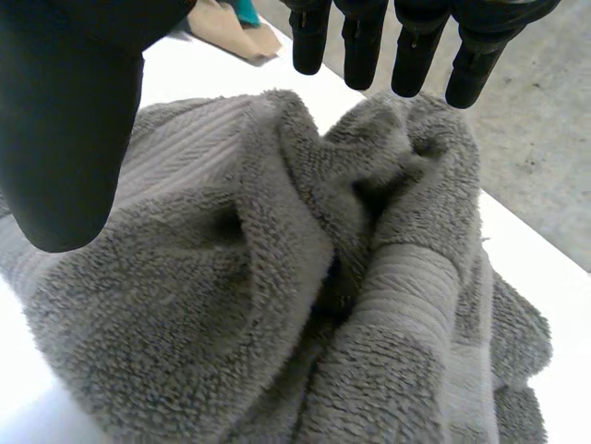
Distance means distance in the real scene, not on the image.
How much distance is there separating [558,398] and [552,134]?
0.43m

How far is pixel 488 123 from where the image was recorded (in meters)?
0.59

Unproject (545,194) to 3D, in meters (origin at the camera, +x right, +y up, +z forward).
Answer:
(0.399, 0.038, 0.568)

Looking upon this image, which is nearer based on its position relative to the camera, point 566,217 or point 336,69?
point 566,217

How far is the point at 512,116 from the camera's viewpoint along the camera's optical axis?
0.57 m

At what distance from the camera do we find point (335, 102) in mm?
572

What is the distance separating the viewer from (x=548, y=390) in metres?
0.26

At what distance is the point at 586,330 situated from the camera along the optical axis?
1.242ft

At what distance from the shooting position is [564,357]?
1.023 ft

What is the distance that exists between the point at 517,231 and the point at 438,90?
0.27 meters

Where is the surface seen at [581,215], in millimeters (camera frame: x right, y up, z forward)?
(438, 6, 546)

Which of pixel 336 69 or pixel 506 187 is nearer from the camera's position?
pixel 506 187

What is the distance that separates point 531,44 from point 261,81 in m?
0.41

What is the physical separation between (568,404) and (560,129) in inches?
17.09

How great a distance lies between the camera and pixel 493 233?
0.47 meters

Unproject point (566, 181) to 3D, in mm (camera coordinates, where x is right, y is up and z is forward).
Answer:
(418, 57, 548)

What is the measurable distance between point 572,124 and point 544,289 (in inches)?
11.11

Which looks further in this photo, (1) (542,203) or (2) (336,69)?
(2) (336,69)

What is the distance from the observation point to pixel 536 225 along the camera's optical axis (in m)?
0.58

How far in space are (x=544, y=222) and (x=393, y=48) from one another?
1.290ft

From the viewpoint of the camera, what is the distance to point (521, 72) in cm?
55.4
